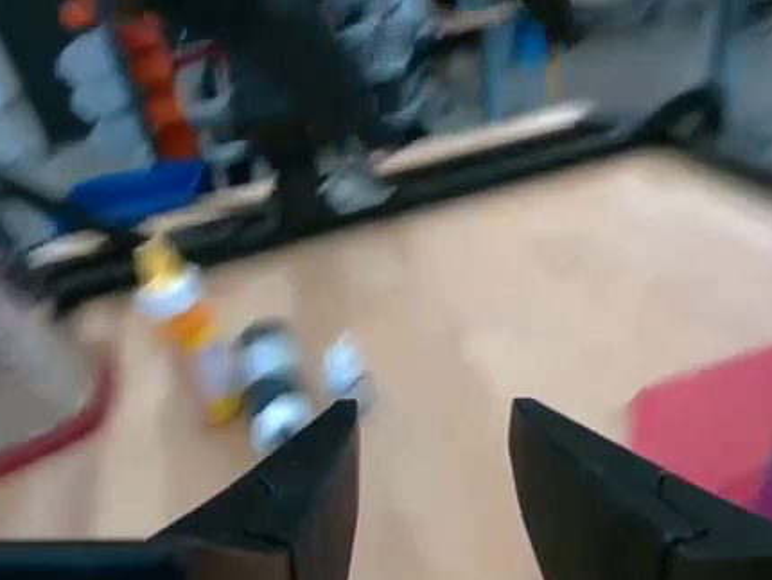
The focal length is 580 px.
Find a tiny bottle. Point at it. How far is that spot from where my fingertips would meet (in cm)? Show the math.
Where the fingertips would meet: at (432, 420), depth ≈ 10.9 cm
Tiny bottle: at (171, 300), depth ≈ 31.1 cm
Forward = object depth - fingertip depth = 31.1 - 10.9 = 20.2 cm
Right of the fingertips ≈ -12.0 cm
Down from the fingertips ≈ -3.0 cm
Distance = √(forward² + right² + down²) = √(20.2² + (-12.0)² + (-3.0)²) = 23.7 cm
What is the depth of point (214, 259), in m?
0.535
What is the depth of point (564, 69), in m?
3.746
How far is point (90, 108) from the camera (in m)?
2.299
